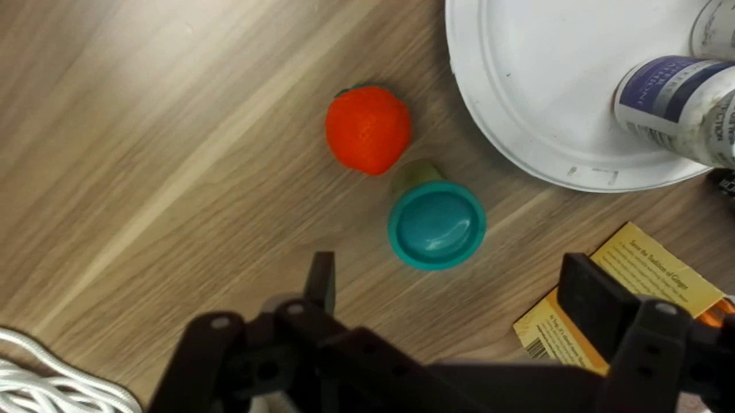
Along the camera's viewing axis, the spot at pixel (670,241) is 294 mm out.
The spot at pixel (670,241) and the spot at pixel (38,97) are 407 mm apart.
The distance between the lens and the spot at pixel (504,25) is 223 mm.
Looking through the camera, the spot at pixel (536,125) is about 238 mm away.
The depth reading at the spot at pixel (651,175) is 246 mm.
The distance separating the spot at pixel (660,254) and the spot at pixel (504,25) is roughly 163 mm.
